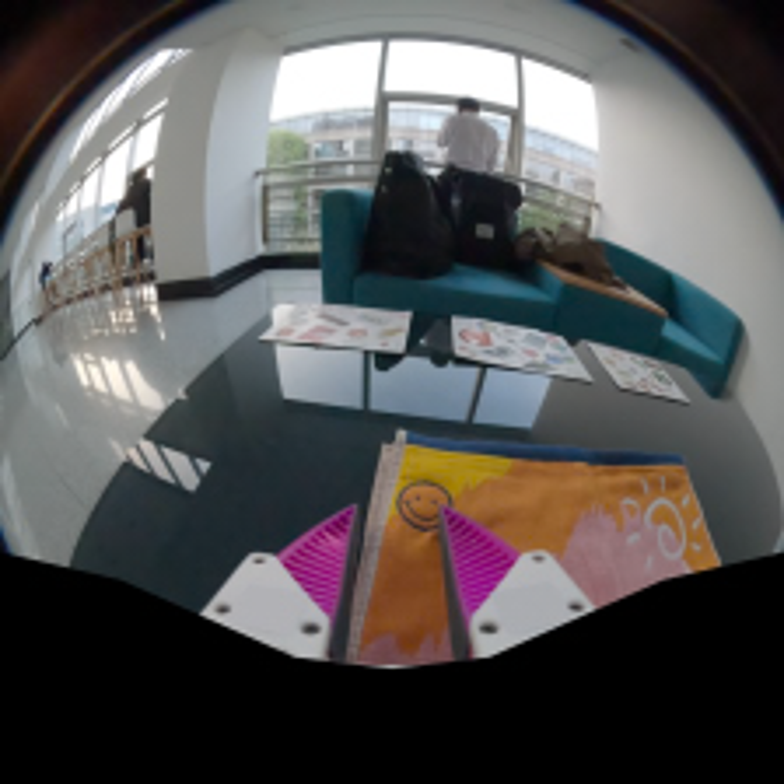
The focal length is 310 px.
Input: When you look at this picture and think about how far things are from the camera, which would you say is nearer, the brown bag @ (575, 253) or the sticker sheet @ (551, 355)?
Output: The sticker sheet.
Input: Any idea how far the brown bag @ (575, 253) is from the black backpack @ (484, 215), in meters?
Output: 0.418 meters.
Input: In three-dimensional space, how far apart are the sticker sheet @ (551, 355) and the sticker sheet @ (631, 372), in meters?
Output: 0.173 meters.
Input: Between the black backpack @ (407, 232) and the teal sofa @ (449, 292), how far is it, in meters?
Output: 0.203 meters.
